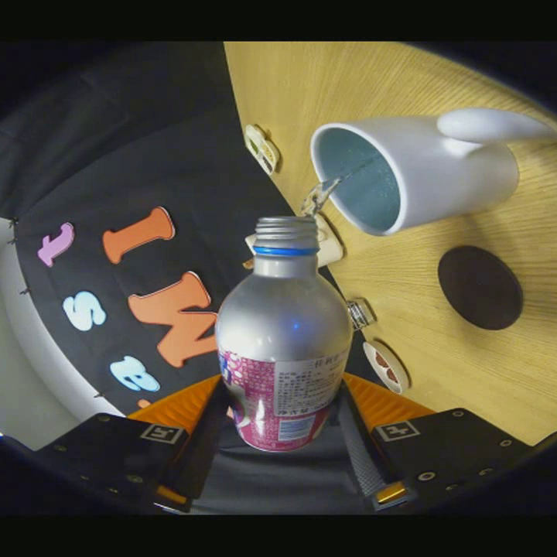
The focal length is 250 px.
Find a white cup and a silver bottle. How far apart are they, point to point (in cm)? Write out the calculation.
White cup: pixel (439, 175), depth ~ 6.6 cm
Silver bottle: pixel (285, 323), depth ~ 9.5 cm
Offset in the image plane ~ 8.1 cm
Depth offset = 9.5 - 6.6 = 2.9 cm
Total distance = sqrt(offset in the image plane**2 + depth offset**2) = sqrt(8.1**2 + 2.9**2) = 8.6 cm
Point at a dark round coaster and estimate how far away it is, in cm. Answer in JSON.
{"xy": [480, 287], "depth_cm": 14.3}
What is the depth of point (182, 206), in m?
0.745
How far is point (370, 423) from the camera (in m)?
0.084
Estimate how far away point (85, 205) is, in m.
0.704
